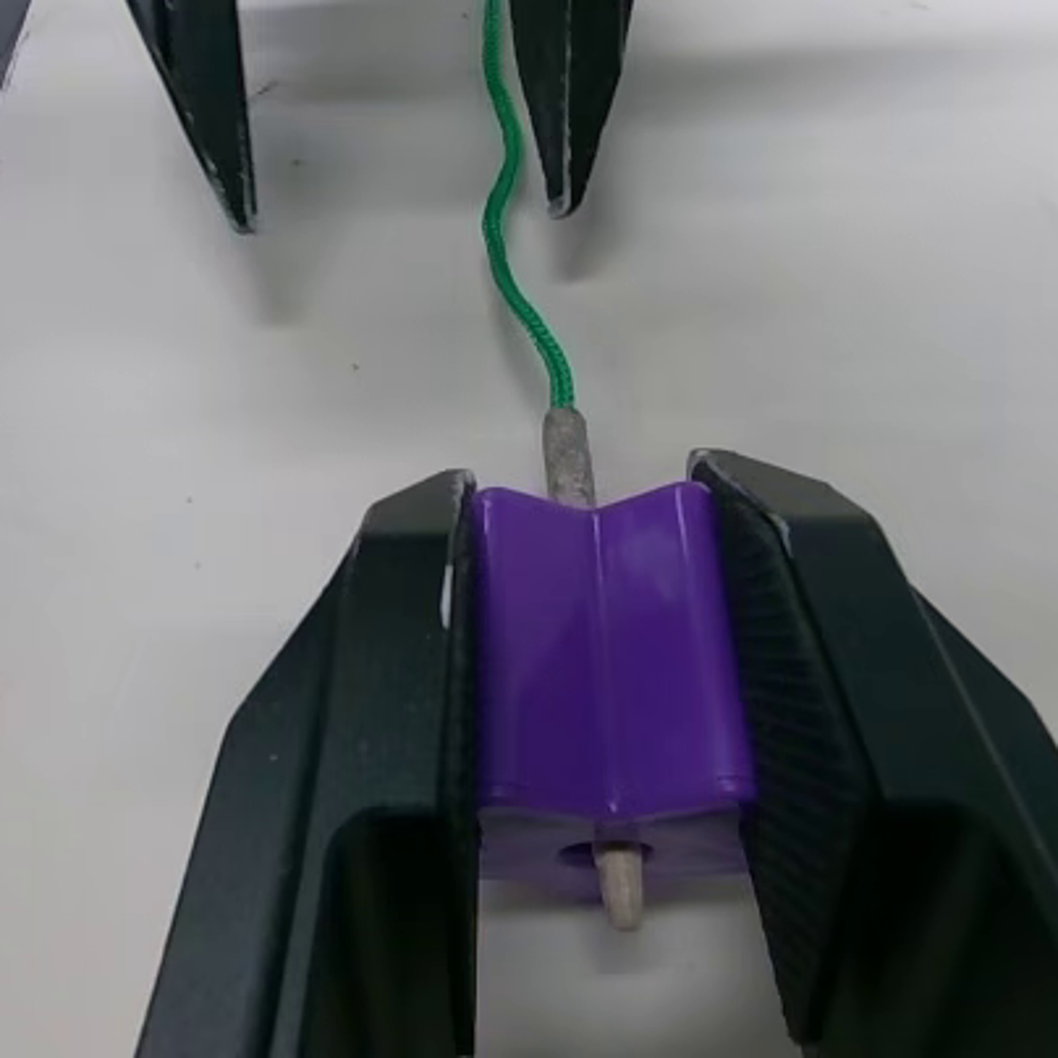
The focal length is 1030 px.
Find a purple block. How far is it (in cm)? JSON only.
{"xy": [598, 653], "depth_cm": 8.4}
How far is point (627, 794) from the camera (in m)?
0.08
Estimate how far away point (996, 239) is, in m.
0.16
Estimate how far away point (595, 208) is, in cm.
15.7
